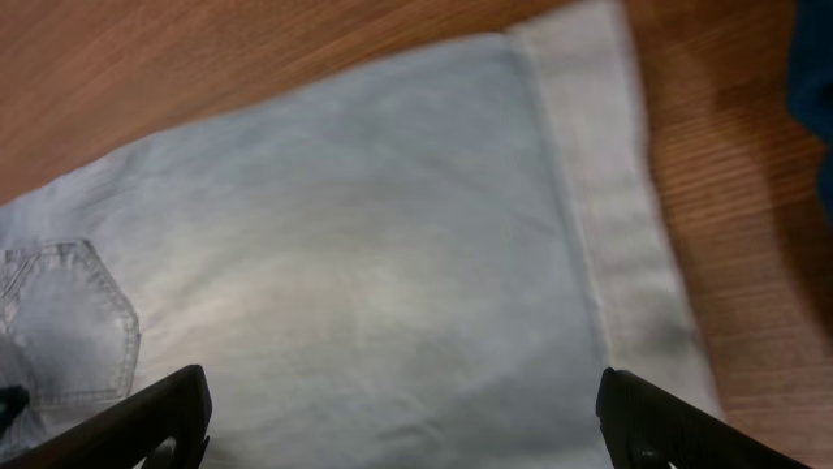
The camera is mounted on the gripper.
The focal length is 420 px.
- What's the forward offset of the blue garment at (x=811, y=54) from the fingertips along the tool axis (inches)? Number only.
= 3.1
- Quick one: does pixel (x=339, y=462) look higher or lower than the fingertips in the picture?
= lower
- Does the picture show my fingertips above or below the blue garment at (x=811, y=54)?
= below
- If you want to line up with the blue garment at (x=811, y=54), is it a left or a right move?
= right
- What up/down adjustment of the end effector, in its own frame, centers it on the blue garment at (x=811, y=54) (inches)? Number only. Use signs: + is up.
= +2.6
